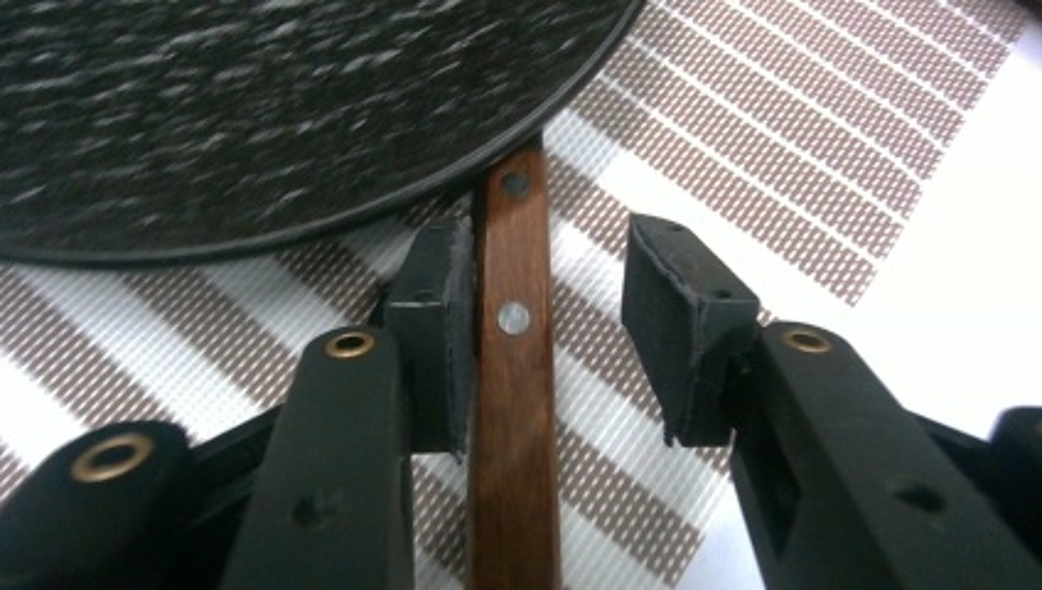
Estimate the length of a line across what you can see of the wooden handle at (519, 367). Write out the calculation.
True size ≈ 1.1 cm
Edges: (480, 367), (551, 367)
Apparent size = 551 - 480 = 71 px
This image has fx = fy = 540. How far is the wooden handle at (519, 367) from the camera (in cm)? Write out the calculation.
Depth = focal length × true size / apparent size = 540 × 1.1 / 71 = 8.4 cm
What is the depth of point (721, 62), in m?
0.128
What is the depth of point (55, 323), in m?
0.105
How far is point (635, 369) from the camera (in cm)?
10.8
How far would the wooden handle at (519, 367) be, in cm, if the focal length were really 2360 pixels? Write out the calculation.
Depth = focal length × true size / apparent size = 2360 × 1.1 / 71 = 36.6 cm
